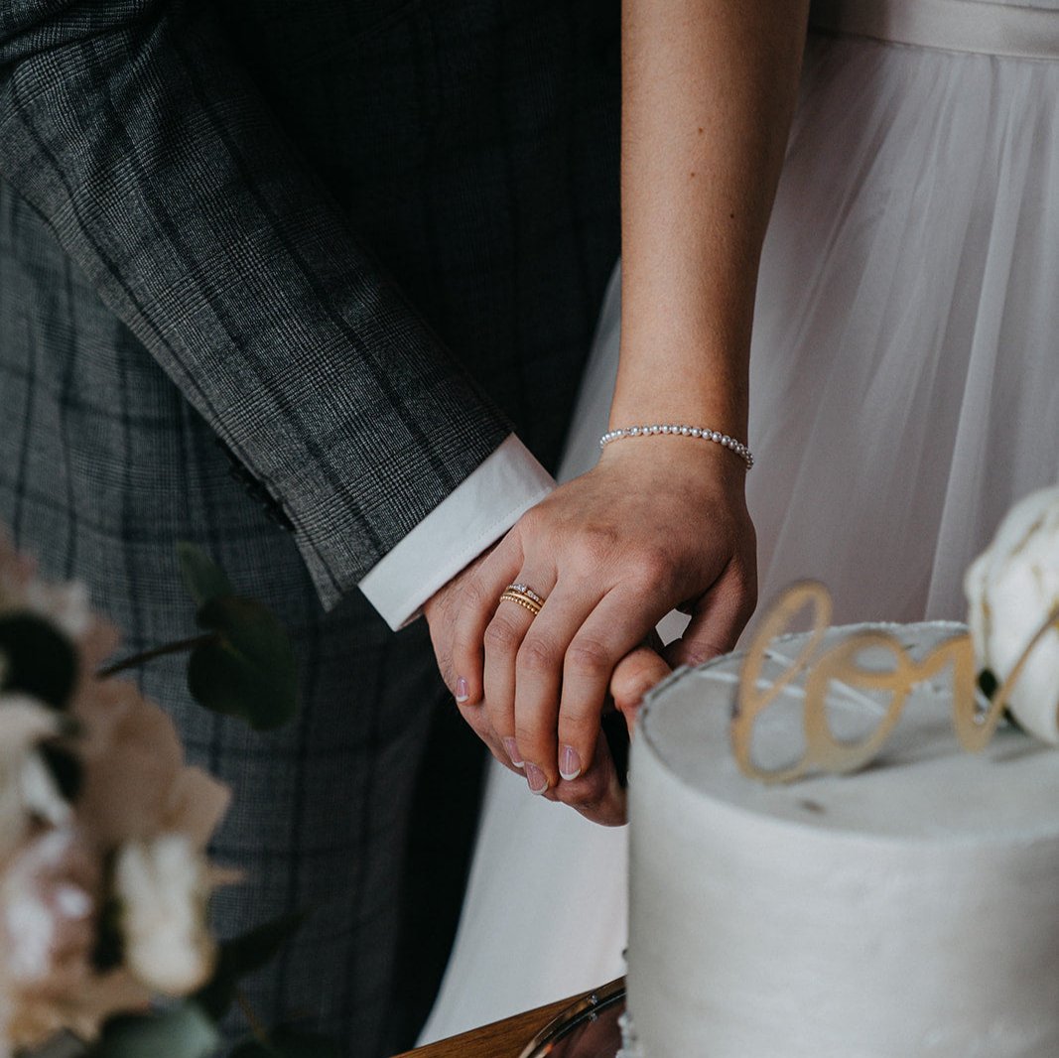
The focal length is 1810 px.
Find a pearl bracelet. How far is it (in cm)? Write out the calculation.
Location: (683, 433)
Edges: (604, 433), (748, 449)
Apparent size = sqrt((748 - 604)^2 + (449 - 433)^2) = 145 px
True size ≈ 6.6 cm
Depth = focal length * true size / apparent size = 1810 * 6.6 / 145 = 82.4 cm
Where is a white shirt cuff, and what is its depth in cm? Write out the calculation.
Location: (458, 531)
Edges: (375, 606), (534, 459)
Apparent size = sqrt((534 - 375)^2 + (606 - 459)^2) = 217 px
True size ≈ 10.7 cm
Depth = focal length * true size / apparent size = 1810 * 10.7 / 217 = 89.2 cm
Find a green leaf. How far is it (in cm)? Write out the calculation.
Location: (245, 664)
Edges: (217, 596), (270, 729)
Apparent size = sqrt((270 - 217)^2 + (729 - 596)^2) = 143 px
True size ≈ 4.2 cm
Depth = focal length * true size / apparent size = 1810 * 4.2 / 143 = 53.2 cm
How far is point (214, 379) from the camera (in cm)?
90.4
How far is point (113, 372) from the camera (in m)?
1.06
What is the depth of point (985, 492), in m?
0.97
